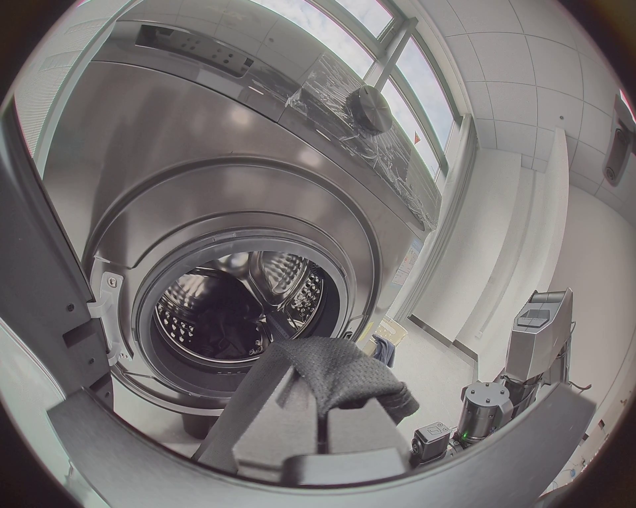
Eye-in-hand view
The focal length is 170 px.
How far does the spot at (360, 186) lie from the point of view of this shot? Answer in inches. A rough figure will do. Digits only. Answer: 8
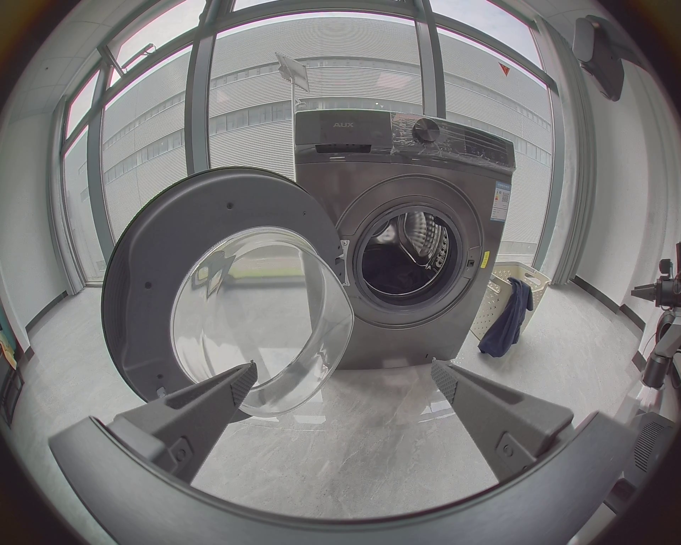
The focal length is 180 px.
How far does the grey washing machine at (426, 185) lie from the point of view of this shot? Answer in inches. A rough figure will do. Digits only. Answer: 15
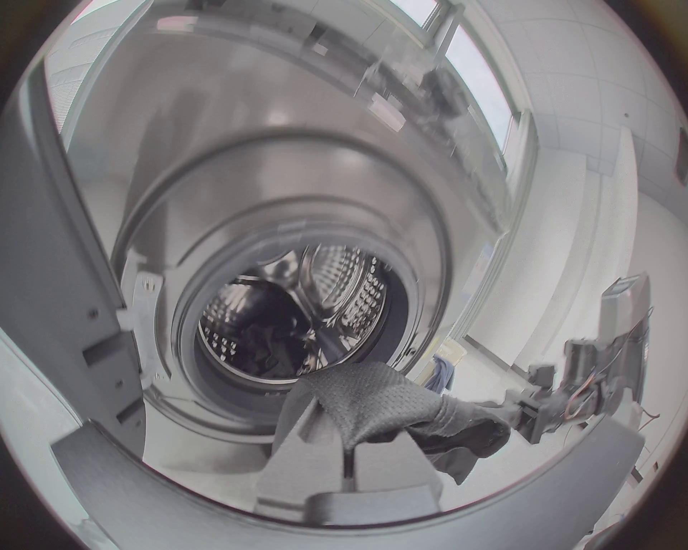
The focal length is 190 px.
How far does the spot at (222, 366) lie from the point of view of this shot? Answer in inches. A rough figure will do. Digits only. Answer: 9
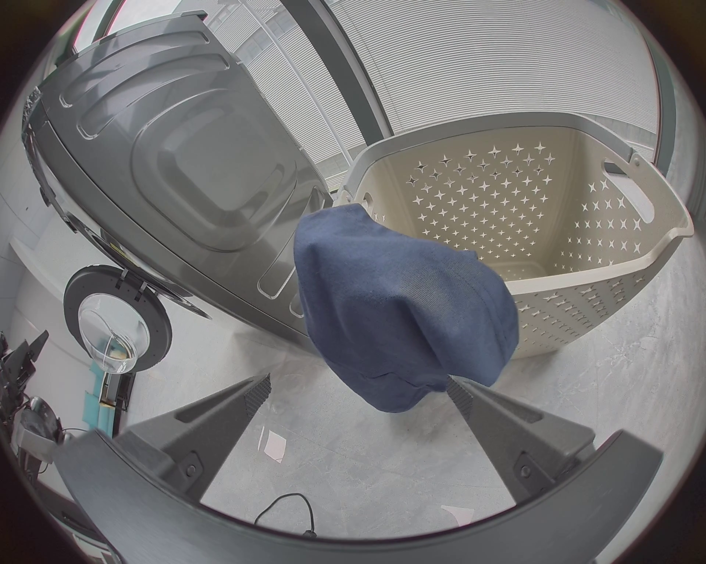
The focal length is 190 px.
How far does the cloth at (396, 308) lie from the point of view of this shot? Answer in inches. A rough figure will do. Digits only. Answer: 4
